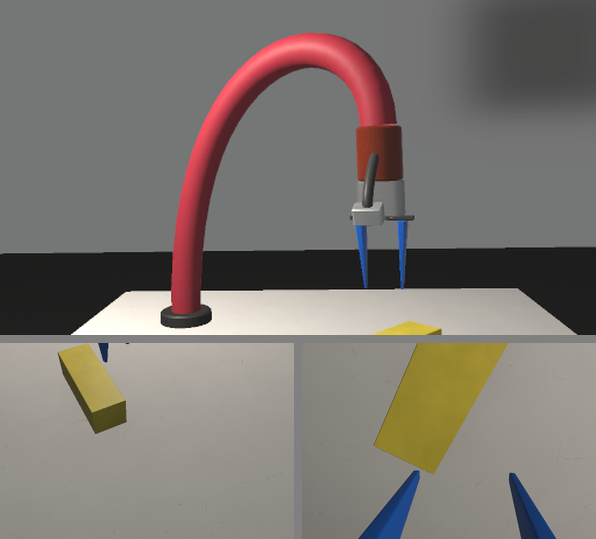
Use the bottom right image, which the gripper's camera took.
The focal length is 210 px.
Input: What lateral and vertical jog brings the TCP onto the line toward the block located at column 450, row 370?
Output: Left 1.2 centimeters, then up 5.1 centimeters
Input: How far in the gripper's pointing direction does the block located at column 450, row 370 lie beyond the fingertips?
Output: About 5.4 centimeters
